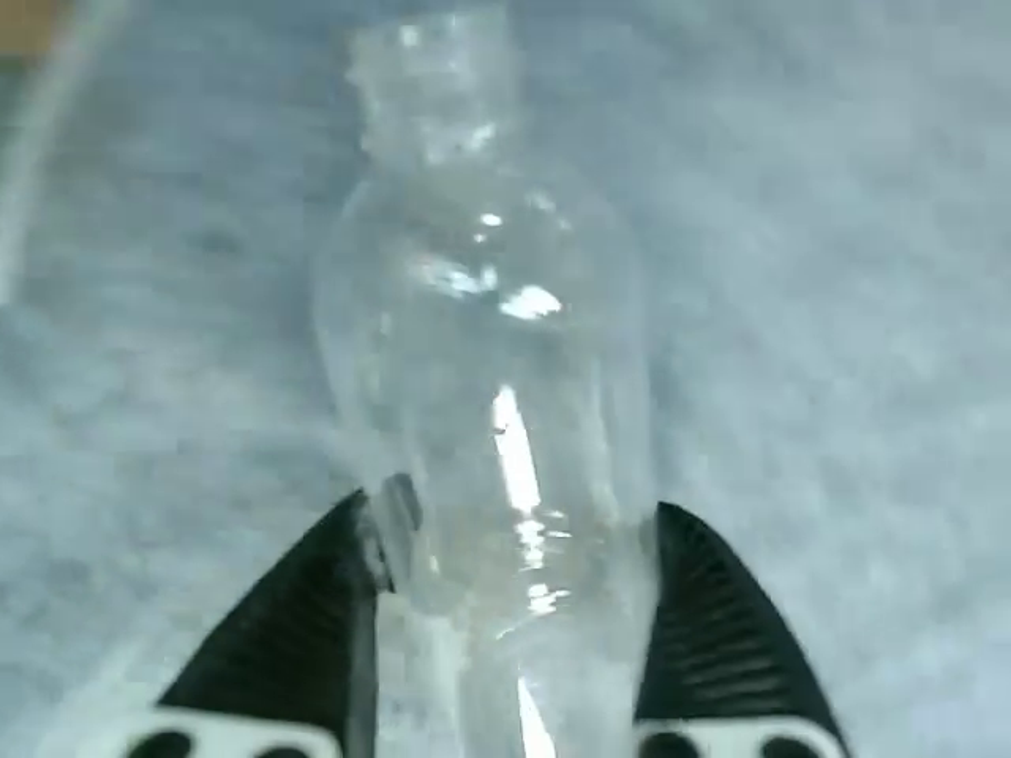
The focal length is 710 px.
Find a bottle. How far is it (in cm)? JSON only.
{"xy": [476, 299], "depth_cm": 11.3}
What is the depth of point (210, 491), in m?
0.145
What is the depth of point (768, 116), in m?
0.105
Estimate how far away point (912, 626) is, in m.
0.146
